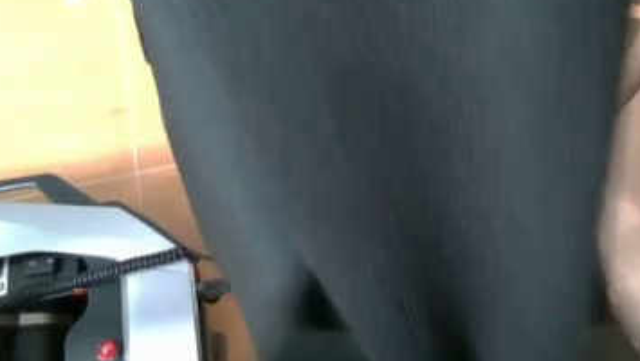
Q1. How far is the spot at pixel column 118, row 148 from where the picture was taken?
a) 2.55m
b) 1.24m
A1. b)

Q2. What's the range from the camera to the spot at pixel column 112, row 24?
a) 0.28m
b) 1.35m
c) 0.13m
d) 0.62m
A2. b)

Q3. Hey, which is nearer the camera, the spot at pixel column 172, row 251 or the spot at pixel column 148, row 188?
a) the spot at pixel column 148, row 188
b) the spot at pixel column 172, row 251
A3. b)

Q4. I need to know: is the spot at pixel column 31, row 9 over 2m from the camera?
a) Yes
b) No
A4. b)

